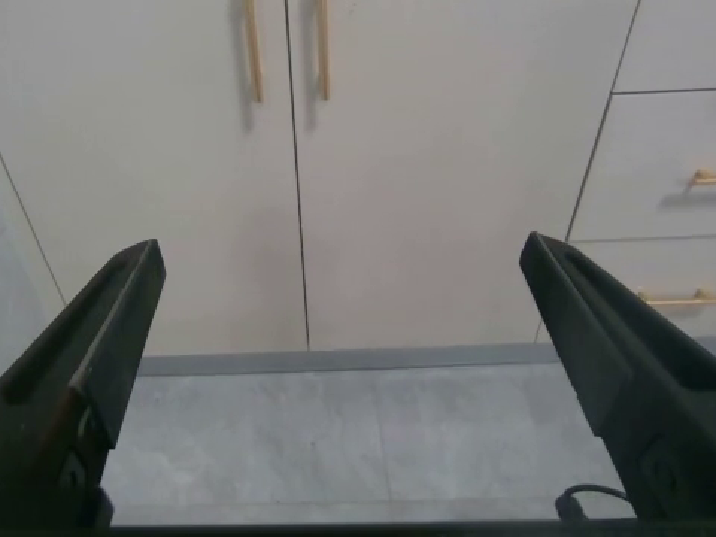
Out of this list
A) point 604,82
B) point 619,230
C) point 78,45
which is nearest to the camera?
point 78,45

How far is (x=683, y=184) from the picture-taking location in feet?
2.55

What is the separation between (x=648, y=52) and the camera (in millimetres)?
647

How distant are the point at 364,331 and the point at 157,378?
441 millimetres

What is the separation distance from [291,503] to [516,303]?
20.50 inches

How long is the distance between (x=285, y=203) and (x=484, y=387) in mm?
555

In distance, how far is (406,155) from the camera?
694mm

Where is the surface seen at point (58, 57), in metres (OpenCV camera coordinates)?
(-0.362, -0.257, 0.554)

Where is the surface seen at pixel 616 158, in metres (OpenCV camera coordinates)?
(0.369, -0.157, 0.734)

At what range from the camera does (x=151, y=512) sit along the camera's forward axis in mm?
765

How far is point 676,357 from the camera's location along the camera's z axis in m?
0.09

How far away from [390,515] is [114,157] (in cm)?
68.9

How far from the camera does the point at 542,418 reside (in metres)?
0.94

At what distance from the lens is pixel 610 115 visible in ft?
2.27

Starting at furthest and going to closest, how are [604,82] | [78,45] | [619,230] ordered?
1. [619,230]
2. [604,82]
3. [78,45]

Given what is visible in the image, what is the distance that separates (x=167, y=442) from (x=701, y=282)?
1001 mm

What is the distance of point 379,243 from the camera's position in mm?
781

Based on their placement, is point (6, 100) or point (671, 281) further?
point (671, 281)

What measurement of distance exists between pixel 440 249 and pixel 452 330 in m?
0.19

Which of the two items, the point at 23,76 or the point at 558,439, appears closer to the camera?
the point at 23,76

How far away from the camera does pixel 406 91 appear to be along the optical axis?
639 mm

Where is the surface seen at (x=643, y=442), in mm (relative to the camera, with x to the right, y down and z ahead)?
(48, 29, 86)

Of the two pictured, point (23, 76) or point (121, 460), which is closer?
point (23, 76)
